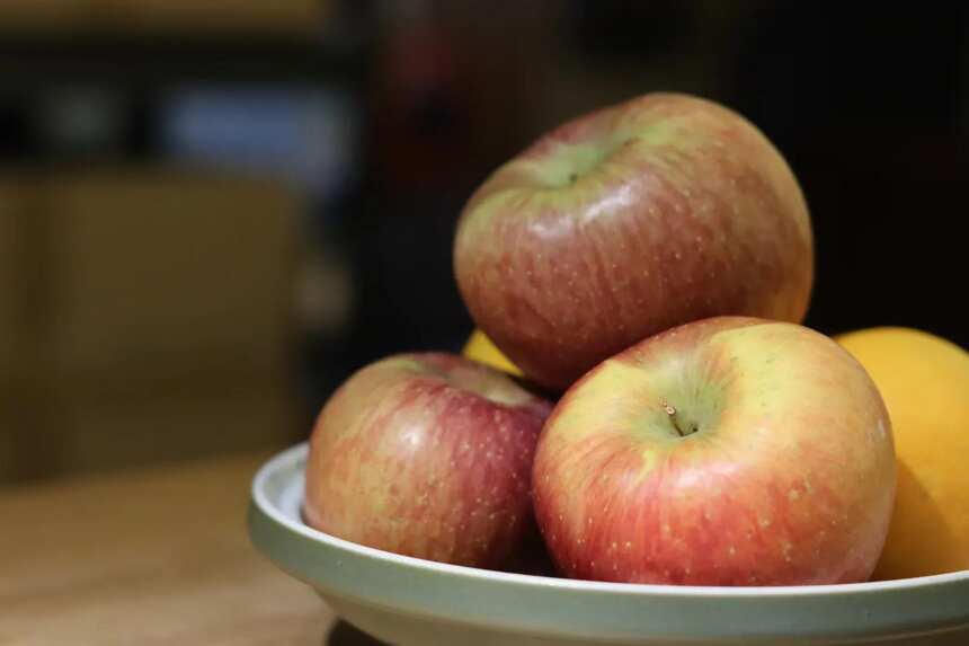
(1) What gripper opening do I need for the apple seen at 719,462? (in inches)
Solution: 3.1 inches
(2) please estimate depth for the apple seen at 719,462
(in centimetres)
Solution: 43.2 centimetres
